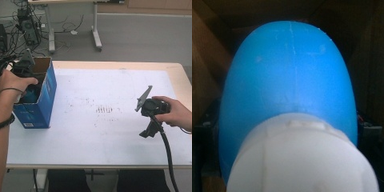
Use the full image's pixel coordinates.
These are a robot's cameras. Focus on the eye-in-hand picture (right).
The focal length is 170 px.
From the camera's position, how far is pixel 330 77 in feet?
0.263

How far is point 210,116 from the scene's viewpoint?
0.081 metres

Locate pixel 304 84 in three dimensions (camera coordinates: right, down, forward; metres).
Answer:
(0.007, -0.005, 0.075)

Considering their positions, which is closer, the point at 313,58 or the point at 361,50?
the point at 313,58

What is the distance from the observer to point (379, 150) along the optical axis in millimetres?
83

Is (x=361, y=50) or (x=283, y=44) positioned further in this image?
(x=361, y=50)

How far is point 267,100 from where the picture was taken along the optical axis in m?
0.071

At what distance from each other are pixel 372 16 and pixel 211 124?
3.80 inches

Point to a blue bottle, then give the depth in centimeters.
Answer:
(289,75), 7.4 centimeters

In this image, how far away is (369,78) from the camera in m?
0.097

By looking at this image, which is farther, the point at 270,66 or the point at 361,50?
the point at 361,50

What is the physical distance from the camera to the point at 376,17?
0.093 metres

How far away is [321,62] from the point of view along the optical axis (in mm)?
80

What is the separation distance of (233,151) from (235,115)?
0.016 m

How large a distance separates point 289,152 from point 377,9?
82 mm

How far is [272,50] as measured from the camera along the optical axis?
7.7 centimetres

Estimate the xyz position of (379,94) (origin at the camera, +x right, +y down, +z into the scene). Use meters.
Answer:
(0.045, -0.001, 0.094)

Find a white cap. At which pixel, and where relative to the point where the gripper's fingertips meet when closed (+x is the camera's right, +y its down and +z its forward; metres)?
(300,159), offset (0.011, 0.011, -0.061)
